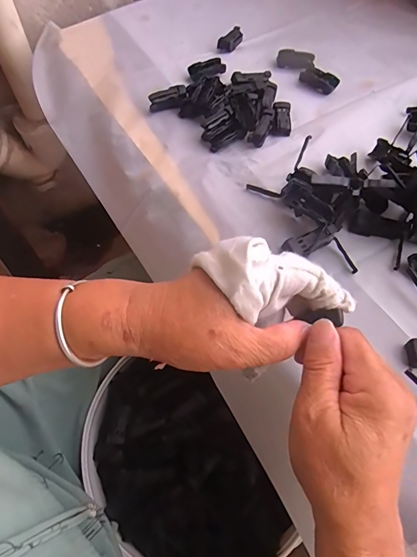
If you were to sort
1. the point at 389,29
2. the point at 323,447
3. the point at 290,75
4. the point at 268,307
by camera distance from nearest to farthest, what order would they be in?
the point at 323,447
the point at 268,307
the point at 290,75
the point at 389,29

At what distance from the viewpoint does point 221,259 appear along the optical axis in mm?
213

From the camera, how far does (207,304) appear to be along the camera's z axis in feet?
0.696

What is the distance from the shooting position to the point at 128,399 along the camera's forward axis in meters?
0.465

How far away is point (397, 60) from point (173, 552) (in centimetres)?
65.4

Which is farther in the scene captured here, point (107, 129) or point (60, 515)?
point (107, 129)

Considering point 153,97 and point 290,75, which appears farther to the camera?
point 290,75

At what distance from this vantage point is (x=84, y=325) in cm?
23.1

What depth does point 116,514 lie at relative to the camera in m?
0.436

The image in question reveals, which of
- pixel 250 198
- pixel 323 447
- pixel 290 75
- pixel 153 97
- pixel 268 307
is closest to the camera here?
pixel 323 447

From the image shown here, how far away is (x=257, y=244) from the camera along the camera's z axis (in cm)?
20.9

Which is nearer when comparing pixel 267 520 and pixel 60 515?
pixel 60 515

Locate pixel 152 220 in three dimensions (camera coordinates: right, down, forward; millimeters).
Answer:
(-59, -60, 401)

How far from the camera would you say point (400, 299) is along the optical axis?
333 mm

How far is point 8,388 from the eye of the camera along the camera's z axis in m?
0.405

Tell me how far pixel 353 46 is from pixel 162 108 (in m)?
0.280

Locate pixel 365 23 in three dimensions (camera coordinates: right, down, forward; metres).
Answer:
(0.222, -0.362, 0.542)

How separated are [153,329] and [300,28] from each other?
52.0 cm

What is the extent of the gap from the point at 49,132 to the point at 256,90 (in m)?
0.381

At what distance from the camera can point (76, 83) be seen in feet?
1.591

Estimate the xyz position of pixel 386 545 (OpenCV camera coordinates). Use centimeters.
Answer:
(9.0, 13.4, 19.2)

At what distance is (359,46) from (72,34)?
394 millimetres

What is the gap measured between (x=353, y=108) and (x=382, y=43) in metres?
0.160
